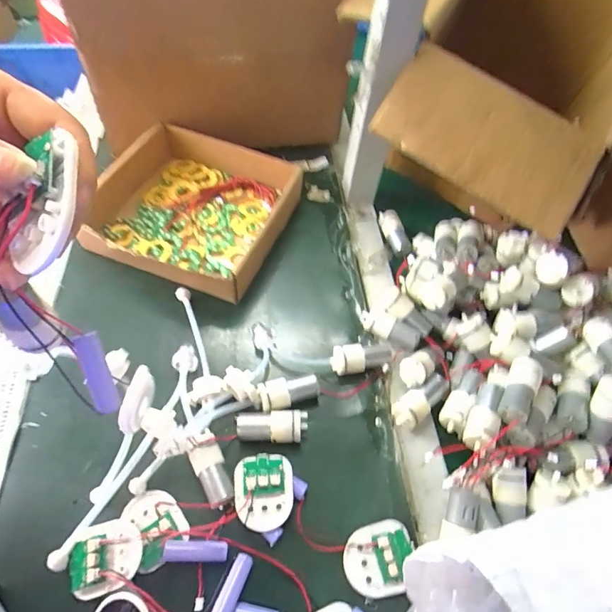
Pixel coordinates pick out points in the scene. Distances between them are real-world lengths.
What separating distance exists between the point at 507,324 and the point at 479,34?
19.82 inches

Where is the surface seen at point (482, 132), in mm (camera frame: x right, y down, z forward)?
(176, -172, 414)

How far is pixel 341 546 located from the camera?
342 mm

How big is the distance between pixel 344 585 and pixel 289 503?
7.6cm

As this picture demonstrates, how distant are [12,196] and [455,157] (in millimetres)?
377

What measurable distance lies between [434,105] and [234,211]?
273 mm

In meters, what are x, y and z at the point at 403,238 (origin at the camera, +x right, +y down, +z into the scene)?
(0.128, -0.088, 0.540)

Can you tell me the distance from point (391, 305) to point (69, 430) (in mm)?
347

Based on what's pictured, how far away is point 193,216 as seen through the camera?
0.541 meters

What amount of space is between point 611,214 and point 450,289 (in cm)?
27.8

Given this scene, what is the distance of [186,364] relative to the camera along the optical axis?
0.420m

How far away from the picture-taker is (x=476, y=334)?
0.435 meters

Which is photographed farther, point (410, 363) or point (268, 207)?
point (268, 207)

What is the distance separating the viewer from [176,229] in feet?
1.737

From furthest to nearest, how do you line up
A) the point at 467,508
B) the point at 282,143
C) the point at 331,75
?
the point at 282,143
the point at 331,75
the point at 467,508

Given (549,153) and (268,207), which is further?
(268,207)

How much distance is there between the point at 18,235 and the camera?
0.576 ft

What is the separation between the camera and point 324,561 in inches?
13.47

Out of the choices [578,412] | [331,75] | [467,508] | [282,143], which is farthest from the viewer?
[282,143]

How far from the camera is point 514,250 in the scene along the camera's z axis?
17.66 inches

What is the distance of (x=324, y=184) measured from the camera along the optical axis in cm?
60.6

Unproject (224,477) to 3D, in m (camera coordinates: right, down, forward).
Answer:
(-0.071, 0.149, 0.357)

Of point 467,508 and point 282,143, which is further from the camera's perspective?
point 282,143
